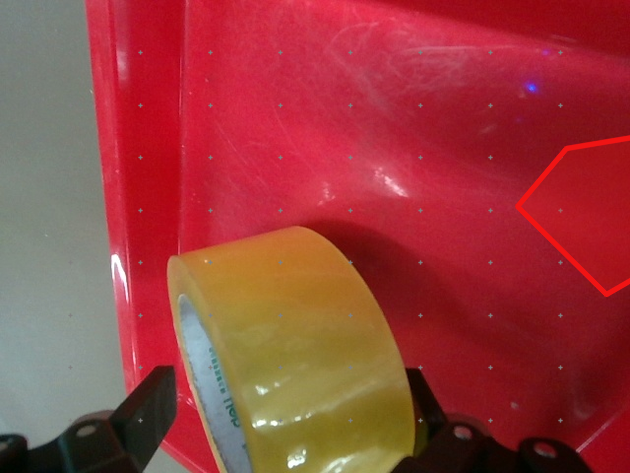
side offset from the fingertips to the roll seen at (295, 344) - 4 mm right
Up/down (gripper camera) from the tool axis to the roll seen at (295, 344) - up
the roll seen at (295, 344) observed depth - 115 mm
